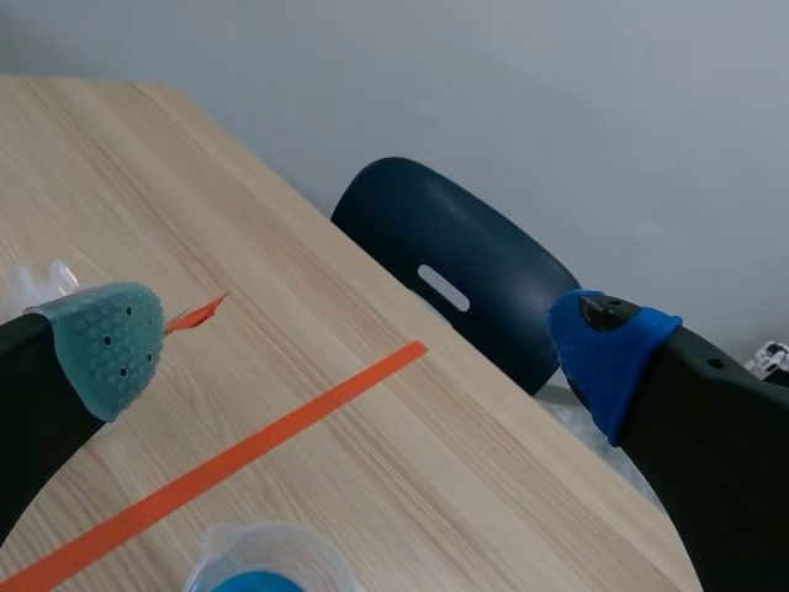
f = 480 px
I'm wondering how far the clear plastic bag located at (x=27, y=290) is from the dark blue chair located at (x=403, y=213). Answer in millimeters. 501
